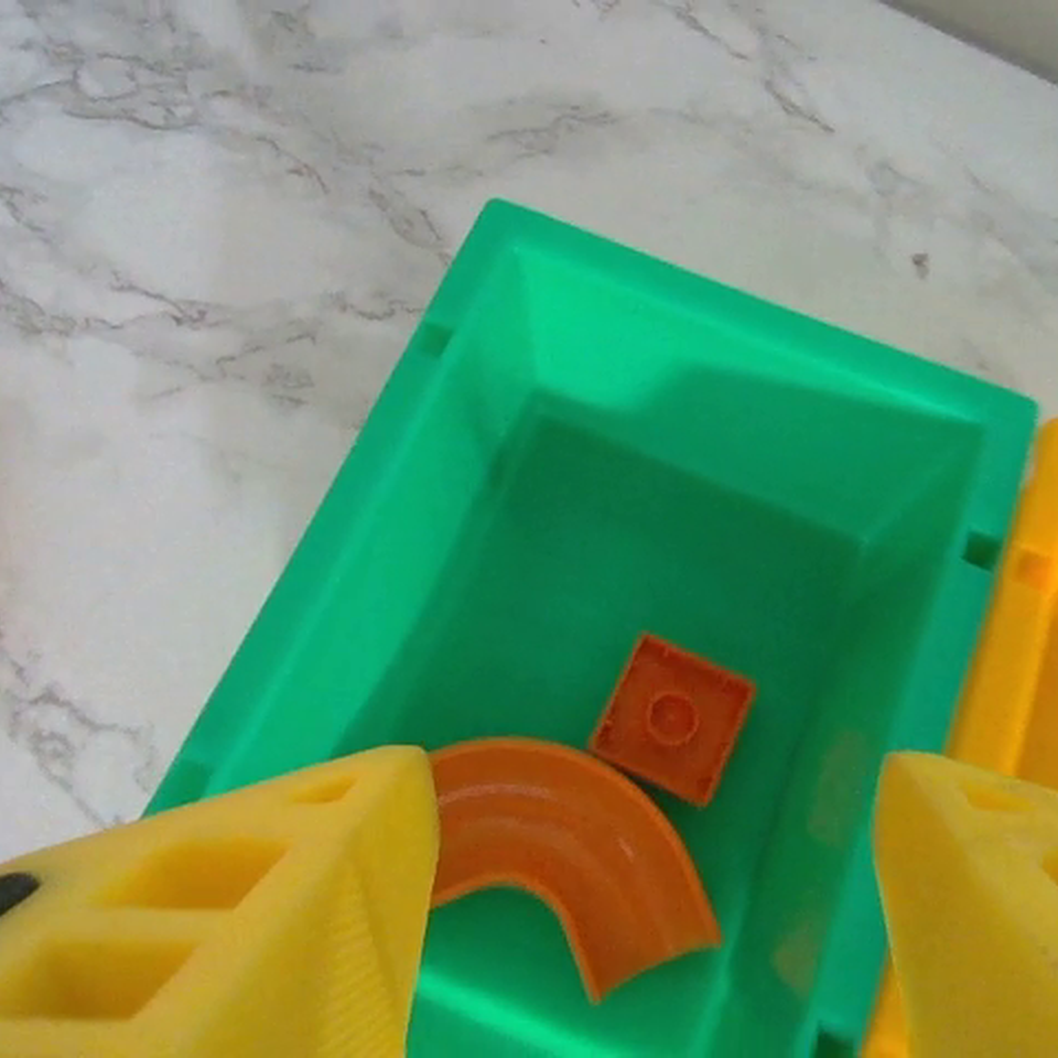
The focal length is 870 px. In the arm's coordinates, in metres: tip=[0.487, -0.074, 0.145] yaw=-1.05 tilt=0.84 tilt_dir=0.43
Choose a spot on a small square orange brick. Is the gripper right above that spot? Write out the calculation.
Small square orange brick: pixel (673, 719)
Spot straight below the gripper: (609, 799)
Gap right in the picture ~ 0.015 m
Gap up in the picture ~ 0.019 m
Picture right, in the arm's axes = (cos(yaw), sin(yaw)) = (cos(-1.05), sin(-1.05)) = (0.498, -0.867)
Picture up, in the arm's axes = (-sin(yaw), cos(yaw)) = (0.867, 0.498)
Move = gap right * picture right + gap up * picture up = 0.015 * (0.498, -0.867) + 0.019 * (0.867, 0.498) = (0.024, -0.004) m
New position = tip + move = (0.487, -0.074) + (0.024, -0.004) = (0.511, -0.078) m
Length of the move = sqrt(0.024**2 + (-0.004)**2) = 0.024 m
Lined up (within 0.02 m)? 0.024 >= 0.02, so no
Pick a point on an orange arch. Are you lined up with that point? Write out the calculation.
Orange arch: pixel (576, 849)
Spot straight below the gripper: (609, 799)
Gap right in the picture ~ -0.007 m
Gap up in the picture ~ -0.011 m
Picture right, in the arm's axes = (cos(yaw), sin(yaw)) = (cos(-1.05), sin(-1.05)) = (0.498, -0.867)
Picture up, in the arm's axes = (-sin(yaw), cos(yaw)) = (0.867, 0.498)
Move = gap right * picture right + gap up * picture up = -0.007 * (0.498, -0.867) + (-0.011) * (0.867, 0.498) = (-0.013, 0.001) m
New position = tip + move = (0.487, -0.074) + (-0.013, 0.001) = (0.474, -0.073) m
Length of the move = sqrt((-0.013)**2 + 0.001**2) = 0.013 m
Lined up (within 0.02 m)? 0.013 < 0.02, so yes
